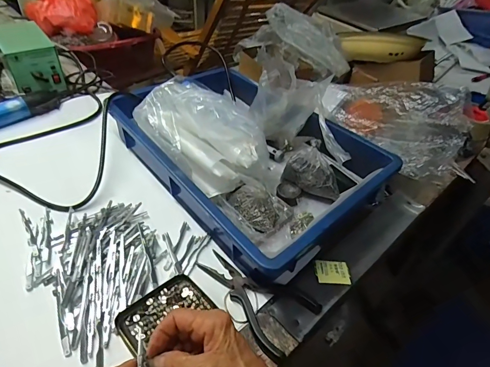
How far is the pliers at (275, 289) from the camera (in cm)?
41.3
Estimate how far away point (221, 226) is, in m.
0.466
